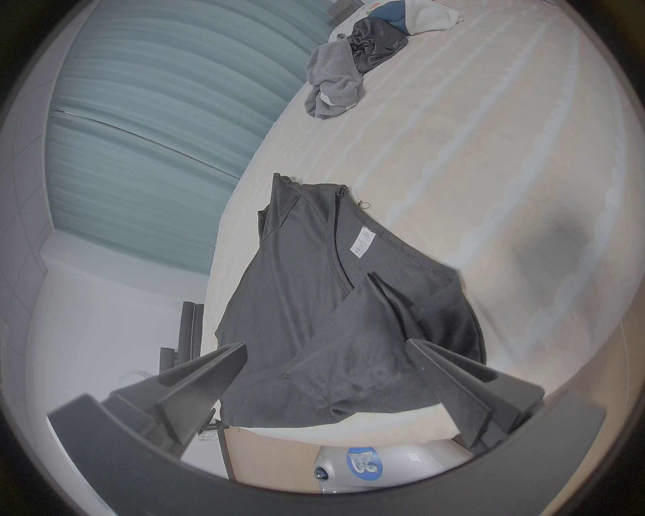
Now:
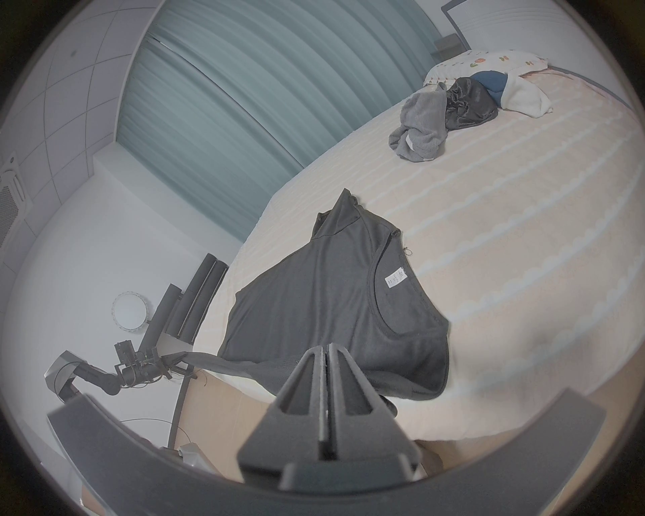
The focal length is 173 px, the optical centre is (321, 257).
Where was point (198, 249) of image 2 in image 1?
[173, 301]
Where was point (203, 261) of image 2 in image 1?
[182, 311]
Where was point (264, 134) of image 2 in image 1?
[189, 161]
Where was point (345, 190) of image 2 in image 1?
[275, 175]
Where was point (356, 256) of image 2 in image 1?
[308, 238]
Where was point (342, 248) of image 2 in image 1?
[292, 236]
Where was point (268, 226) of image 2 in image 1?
[223, 249]
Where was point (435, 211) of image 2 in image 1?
[378, 147]
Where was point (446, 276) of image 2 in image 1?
[425, 212]
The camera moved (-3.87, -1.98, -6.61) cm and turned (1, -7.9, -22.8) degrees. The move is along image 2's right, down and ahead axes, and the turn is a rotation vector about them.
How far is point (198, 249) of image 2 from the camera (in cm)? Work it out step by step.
Match in image 1: (173, 301)
Lens distortion: too large to triangulate
Depth ~ 209.9 cm
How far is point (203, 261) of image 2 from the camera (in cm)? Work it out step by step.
Match in image 1: (182, 311)
Lens distortion: too large to triangulate
Depth ~ 206.3 cm
